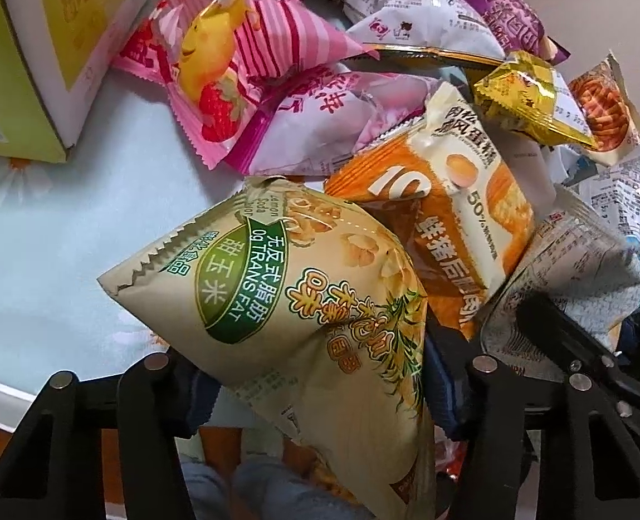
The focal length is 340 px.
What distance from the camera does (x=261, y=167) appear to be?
0.14 metres

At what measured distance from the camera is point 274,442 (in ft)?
2.37

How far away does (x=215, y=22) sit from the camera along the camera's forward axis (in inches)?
4.10

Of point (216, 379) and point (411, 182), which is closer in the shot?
point (216, 379)

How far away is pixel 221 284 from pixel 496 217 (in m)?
0.11

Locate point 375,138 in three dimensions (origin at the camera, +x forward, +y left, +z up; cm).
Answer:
(13.9, -2.4, 5.2)

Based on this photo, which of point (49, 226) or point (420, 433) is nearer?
point (420, 433)

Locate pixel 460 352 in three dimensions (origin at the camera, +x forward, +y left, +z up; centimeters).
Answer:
(8.7, -3.8, -2.6)

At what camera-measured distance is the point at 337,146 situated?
0.456 feet

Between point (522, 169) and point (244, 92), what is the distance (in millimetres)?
180

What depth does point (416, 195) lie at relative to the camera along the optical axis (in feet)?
0.39

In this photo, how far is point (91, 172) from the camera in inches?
5.51

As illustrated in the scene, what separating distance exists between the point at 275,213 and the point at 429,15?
16.0cm

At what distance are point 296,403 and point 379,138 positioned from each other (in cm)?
10.8

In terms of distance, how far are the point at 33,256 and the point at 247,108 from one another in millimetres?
127

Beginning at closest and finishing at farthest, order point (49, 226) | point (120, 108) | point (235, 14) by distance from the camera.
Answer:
1. point (235, 14)
2. point (49, 226)
3. point (120, 108)

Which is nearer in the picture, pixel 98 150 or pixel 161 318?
pixel 161 318

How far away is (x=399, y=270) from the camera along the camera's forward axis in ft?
0.30

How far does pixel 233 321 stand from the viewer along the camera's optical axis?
0.07m

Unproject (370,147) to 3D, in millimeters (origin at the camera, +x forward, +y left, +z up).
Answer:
(136, -21, 47)

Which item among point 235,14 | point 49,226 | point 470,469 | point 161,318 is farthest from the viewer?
point 49,226

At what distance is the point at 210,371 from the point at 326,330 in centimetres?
3.1

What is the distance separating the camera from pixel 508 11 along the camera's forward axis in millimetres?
187
